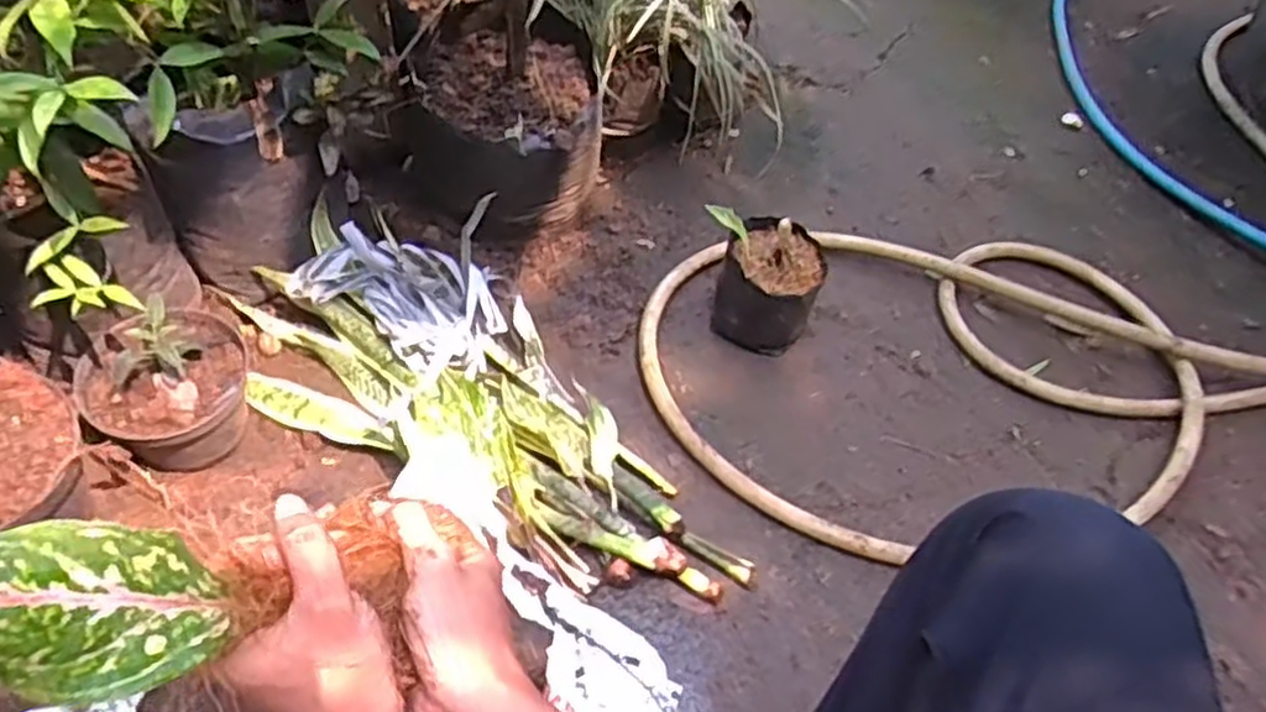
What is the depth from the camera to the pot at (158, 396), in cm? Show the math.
Opposite edges: (73, 388), (245, 388)
Physical size across the view ≈ 16.4 cm
Size in the image = 245 - 73 = 172 px
Focal length ≈ 860 px
Distance from the camera = focal length × physical size / size in the image = 860 × 16.4 / 172 = 82.0 cm
